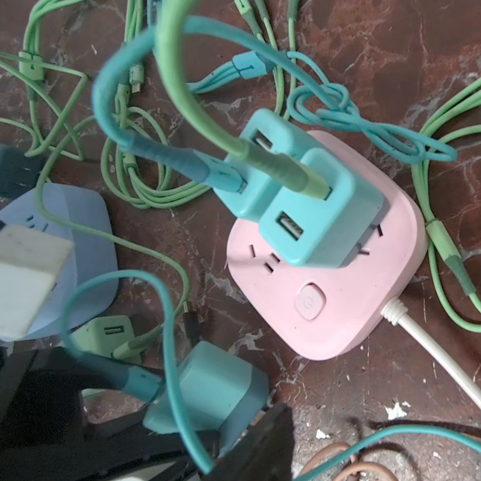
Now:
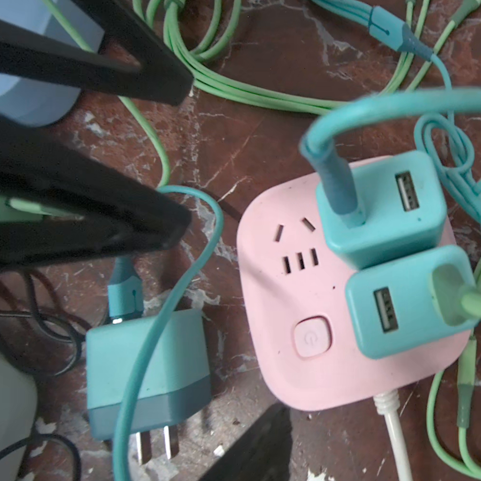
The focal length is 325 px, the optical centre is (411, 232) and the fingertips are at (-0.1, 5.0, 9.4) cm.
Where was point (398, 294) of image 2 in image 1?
[291, 209]
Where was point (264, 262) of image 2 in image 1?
[255, 277]
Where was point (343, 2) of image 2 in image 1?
[216, 74]
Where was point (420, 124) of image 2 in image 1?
[291, 102]
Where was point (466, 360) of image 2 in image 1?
[437, 240]
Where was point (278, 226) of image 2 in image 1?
[249, 247]
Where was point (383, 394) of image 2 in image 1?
[385, 307]
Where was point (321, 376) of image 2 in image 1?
[331, 323]
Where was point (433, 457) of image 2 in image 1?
[469, 334]
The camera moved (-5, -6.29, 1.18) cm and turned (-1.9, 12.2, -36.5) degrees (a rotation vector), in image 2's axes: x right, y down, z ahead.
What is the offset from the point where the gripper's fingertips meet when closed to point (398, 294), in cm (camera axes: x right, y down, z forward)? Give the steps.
In image 1: (291, 209)
Lens distortion: small
With the camera's turn undone = (291, 209) rotated by (1.9, -12.2, 36.5) degrees = (255, 99)
Shift in y = 99 - 294 = -195 px
Pixels from centre = 99 - 232 = -133 px
Depth = (focal length * move down - pixels from centre * move ahead) / shift = (325 * (-6.29) - (-133) * 1.18) / (-195) = (-2044.25 - (-156.94)) / (-195) = -1887.31 / (-195) = 9.7 cm
Right of the camera = (x - centre x) * depth / focal length = (398 - 411) * 9.7 / 325 = -0.4 cm
Down from the camera = (y - centre y) * depth / focal length = (294 - 232) * 9.7 / 325 = 1.9 cm
From the fingertips = (right, down, depth) - fingertips = (-0.4, 1.9, 9.7) - (-0.1, 5.0, 9.4) = (-0.3, -3.1, 0.3) cm
Between the fingers? no
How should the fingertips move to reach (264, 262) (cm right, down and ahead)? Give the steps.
In image 1: (255, 277)
Lens distortion: small
With the camera's turn undone = (255, 277) rotated by (1.9, -12.2, 36.5) degrees = (171, 133)
Shift in y = 133 - 262 = -129 px
Pixels from centre = 133 - 232 = -99 px
Depth = (focal length * move down - pixels from centre * move ahead) / shift = (325 * (-6.29) - (-99) * 1.18) / (-129) = (-2044.25 - (-116.82)) / (-129) = -1927.43 / (-129) = 14.9 cm
Right of the camera = (x - centre x) * depth / focal length = (264 - 411) * 14.9 / 325 = -6.7 cm
Down from the camera = (y - centre y) * depth / focal length = (262 - 232) * 14.9 / 325 = 1.4 cm
From the fingertips = (right, down, depth) - fingertips = (-6.7, 1.4, 14.9) - (-0.1, 5.0, 9.4) = (-6.6, -3.6, 5.5) cm
Between the fingers? no
